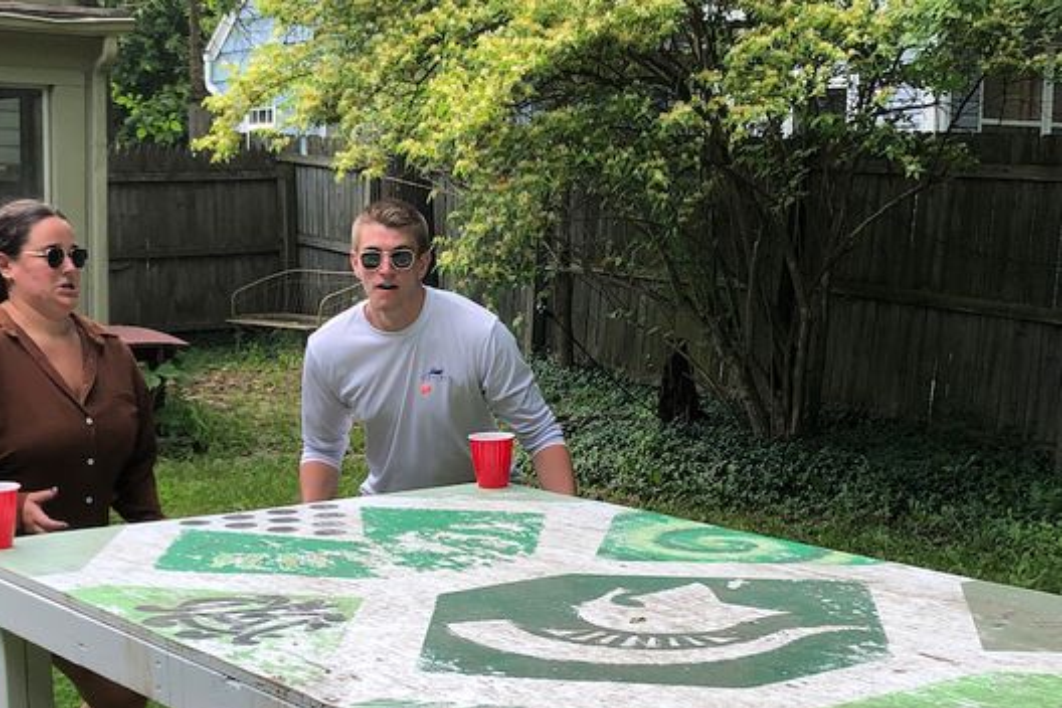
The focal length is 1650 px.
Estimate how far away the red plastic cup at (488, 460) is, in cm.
449.6
